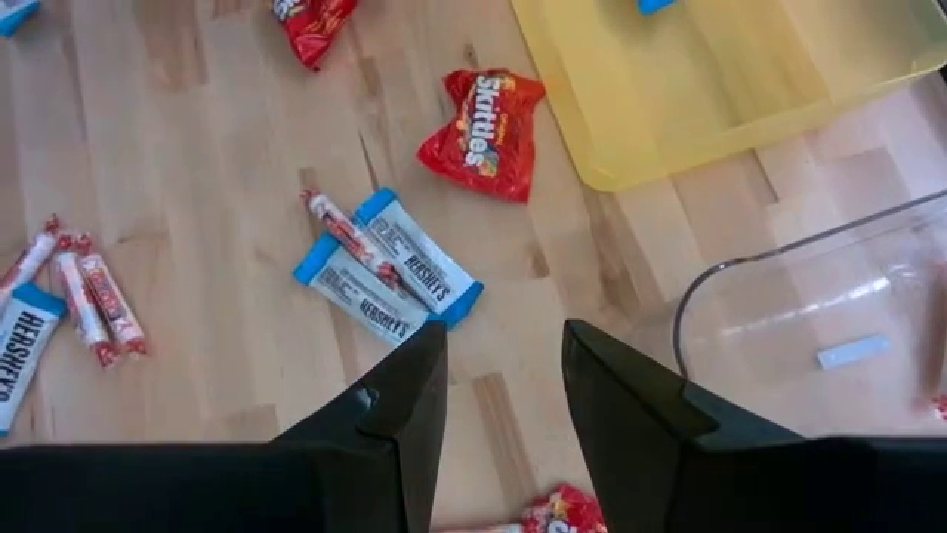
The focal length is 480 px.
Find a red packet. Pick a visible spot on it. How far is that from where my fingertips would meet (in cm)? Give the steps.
Where the fingertips would meet: pixel (517, 346), depth ≈ 10.9 cm
Red packet: pixel (478, 153), depth ≈ 28.6 cm
Forward = object depth − fingertip depth = 28.6 − 10.9 = 17.7 cm
Right of the fingertips ≈ -0.6 cm
Down from the fingertips ≈ -8.4 cm
Straight-line distance = √(forward² + right² + down²) = √(17.7² + (-0.6)² + (-8.4)²) = 19.6 cm
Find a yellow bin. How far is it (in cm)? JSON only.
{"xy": [682, 86], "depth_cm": 30.4}
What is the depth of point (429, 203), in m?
0.295
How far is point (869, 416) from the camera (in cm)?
25.8
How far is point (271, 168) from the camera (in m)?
0.305
